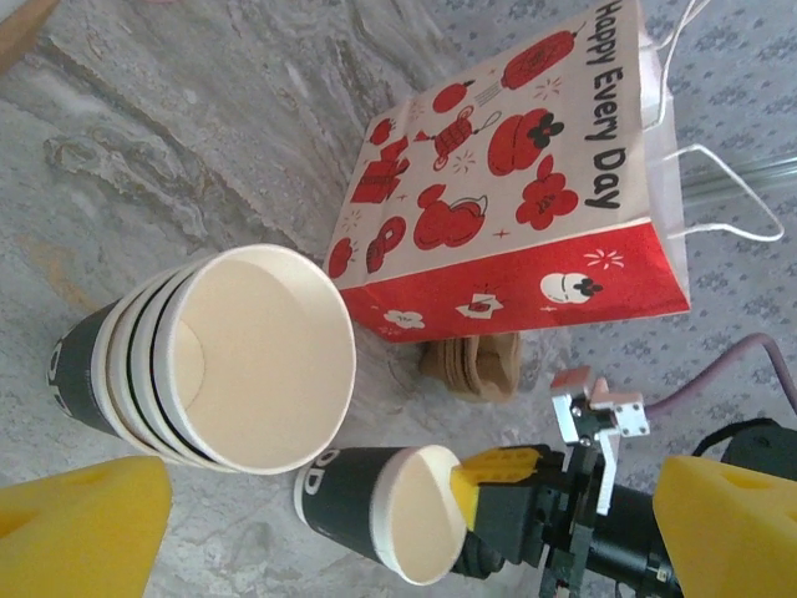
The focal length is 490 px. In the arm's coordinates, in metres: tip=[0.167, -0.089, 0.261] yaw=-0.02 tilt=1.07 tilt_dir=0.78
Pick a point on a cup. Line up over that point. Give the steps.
Cup: pixel (375, 503)
Going straight down, the gripper lands at: (19, 440)
Gap right in the picture ~ 0.161 m
Gap up in the picture ~ -0.040 m
Picture right, in the arm's axes = (cos(yaw), sin(yaw)) = (cos(-0.02), sin(-0.02)) = (1.000, -0.020)
Picture up, in the arm's axes = (-sin(yaw), cos(yaw)) = (0.020, 1.000)
Move = gap right * picture right + gap up * picture up = 0.161 * (1.000, -0.020) + (-0.040) * (0.020, 1.000) = (0.160, -0.043) m
Target = tip + move = (0.167, -0.089) + (0.160, -0.043) = (0.327, -0.132) m
Length of the move = sqrt(0.160**2 + (-0.043)**2) = 0.166 m
Lined up to begin with (within 0.02 m)? 0.166 >= 0.02, so no
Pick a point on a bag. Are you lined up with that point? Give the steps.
Bag: pixel (511, 188)
Going straight down, the gripper lands at: (19, 440)
Gap right in the picture ~ 0.204 m
Gap up in the picture ~ 0.162 m
Picture right, in the arm's axes = (cos(yaw), sin(yaw)) = (cos(-0.02), sin(-0.02)) = (1.000, -0.020)
Picture up, in the arm's axes = (-sin(yaw), cos(yaw)) = (0.020, 1.000)
Move = gap right * picture right + gap up * picture up = 0.204 * (1.000, -0.020) + 0.162 * (0.020, 1.000) = (0.207, 0.158) m
Target = tip + move = (0.167, -0.089) + (0.207, 0.158) = (0.374, 0.069) m
Length of the move = sqrt(0.207**2 + 0.158**2) = 0.260 m
Lined up (within 0.02 m)? 0.260 >= 0.02, so no
